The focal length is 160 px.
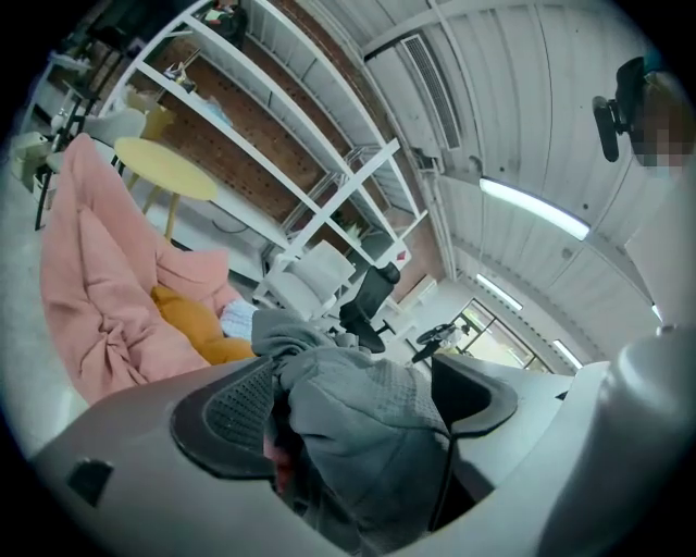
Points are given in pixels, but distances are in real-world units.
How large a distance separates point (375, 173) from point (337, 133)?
0.699 meters

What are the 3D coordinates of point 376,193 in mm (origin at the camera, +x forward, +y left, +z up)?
(2291, -397, 1274)

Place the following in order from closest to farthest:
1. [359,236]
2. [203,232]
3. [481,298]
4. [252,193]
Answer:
[203,232]
[252,193]
[359,236]
[481,298]

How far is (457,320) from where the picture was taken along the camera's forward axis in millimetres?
4483

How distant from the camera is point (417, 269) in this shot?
401.2 cm

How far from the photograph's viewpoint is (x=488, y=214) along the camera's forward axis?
2.150m

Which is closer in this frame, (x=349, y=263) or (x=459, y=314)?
(x=349, y=263)

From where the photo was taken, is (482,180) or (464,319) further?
(464,319)

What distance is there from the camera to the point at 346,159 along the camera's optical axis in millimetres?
1737

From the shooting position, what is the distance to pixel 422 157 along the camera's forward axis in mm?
1952

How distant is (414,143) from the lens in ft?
5.861

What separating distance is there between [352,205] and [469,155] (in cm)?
175.2

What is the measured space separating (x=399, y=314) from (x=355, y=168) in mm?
3522

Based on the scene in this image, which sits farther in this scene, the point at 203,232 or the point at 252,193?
the point at 252,193

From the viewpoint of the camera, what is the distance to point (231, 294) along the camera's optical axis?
694mm

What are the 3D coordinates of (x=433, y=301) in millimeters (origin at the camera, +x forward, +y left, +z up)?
(4896, -2648, -769)

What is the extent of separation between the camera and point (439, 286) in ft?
16.380

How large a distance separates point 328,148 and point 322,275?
1.131 metres

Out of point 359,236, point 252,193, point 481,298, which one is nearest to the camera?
point 252,193

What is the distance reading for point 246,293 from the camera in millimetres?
1427

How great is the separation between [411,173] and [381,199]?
0.734 metres

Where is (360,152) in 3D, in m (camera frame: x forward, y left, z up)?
(1.745, -0.125, 1.548)

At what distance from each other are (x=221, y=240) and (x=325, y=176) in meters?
1.369
